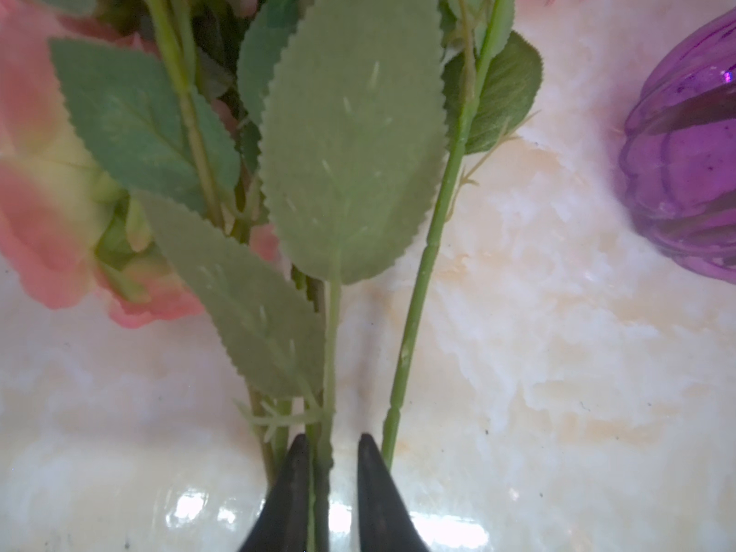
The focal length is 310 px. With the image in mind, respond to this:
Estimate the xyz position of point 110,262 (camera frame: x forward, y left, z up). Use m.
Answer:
(0.077, 0.071, 0.003)

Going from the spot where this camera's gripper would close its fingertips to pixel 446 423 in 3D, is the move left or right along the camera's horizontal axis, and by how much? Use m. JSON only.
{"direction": "right", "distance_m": 0.044}

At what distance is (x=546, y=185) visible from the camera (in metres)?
0.15

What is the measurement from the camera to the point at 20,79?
54 mm

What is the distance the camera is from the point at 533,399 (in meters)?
0.14

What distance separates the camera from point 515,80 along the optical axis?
0.12 m

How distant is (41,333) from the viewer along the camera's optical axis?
9.9 centimetres

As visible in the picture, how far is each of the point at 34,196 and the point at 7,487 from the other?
0.10m

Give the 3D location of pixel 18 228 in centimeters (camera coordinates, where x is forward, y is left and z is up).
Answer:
(6.7, 8.8, 1.1)

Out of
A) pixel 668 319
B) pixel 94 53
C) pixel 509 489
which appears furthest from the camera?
pixel 668 319

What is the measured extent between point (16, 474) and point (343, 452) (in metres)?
0.12

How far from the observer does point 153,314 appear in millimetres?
87

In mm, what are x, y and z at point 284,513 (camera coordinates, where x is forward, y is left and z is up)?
(63, 18, -47)

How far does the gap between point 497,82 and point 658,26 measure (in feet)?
0.35

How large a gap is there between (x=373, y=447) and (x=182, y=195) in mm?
79

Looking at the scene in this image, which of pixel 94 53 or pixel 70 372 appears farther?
pixel 70 372

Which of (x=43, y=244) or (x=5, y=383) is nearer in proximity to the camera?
(x=43, y=244)

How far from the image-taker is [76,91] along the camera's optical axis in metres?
0.06

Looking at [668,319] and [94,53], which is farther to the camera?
[668,319]

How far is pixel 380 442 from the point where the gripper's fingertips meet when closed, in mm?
39

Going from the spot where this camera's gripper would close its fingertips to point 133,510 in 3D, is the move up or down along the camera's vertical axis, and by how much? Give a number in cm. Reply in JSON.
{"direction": "down", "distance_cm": 3.0}

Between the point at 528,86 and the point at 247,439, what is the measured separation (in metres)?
0.16

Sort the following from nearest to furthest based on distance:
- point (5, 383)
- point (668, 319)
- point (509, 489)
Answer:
point (5, 383)
point (509, 489)
point (668, 319)

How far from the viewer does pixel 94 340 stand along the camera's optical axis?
0.337 ft

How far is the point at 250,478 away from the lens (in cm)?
11.4

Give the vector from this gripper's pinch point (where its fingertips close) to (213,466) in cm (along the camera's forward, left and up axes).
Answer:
(1.8, 4.7, -1.7)

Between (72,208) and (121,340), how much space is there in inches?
2.21
